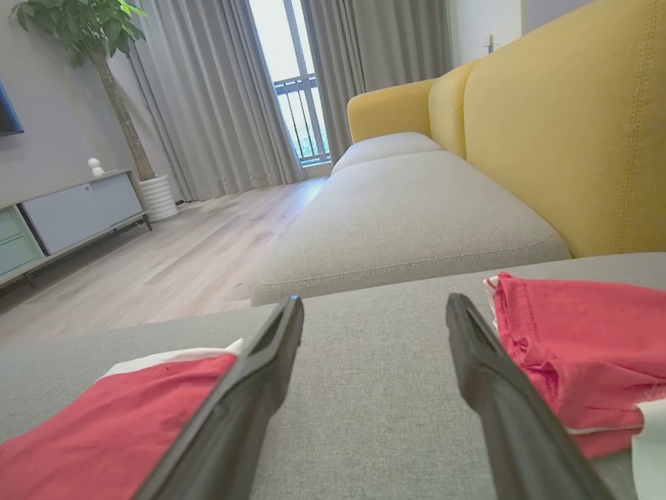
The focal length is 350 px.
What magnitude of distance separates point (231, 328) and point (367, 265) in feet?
0.833

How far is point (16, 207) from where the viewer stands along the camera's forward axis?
2024mm

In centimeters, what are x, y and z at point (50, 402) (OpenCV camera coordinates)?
(-26.2, 14.1, 33.6)

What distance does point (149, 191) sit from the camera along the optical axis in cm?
317.8

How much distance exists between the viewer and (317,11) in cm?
324.9

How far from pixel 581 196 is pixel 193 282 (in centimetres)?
154.6

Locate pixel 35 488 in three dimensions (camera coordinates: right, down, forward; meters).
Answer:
(-0.160, 0.128, 0.188)

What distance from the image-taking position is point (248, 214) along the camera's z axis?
2.793m

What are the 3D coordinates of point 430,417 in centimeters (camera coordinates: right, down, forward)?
(6.2, 10.7, 21.3)

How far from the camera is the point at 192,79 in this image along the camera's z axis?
11.749 feet

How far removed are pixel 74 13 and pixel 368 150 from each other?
7.856 feet

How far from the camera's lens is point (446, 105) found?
1.738m

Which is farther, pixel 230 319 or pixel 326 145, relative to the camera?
pixel 326 145

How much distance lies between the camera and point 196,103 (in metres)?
3.664

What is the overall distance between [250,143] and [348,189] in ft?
9.816

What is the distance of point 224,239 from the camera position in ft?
7.376

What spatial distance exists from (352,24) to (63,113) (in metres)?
2.393

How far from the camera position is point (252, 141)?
12.263ft

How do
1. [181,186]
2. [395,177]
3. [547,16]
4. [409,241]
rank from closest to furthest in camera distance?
[409,241] → [395,177] → [547,16] → [181,186]

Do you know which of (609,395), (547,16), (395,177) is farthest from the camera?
(547,16)

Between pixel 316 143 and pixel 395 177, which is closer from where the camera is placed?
pixel 395 177

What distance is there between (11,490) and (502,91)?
3.532ft

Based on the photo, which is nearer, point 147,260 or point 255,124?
point 147,260
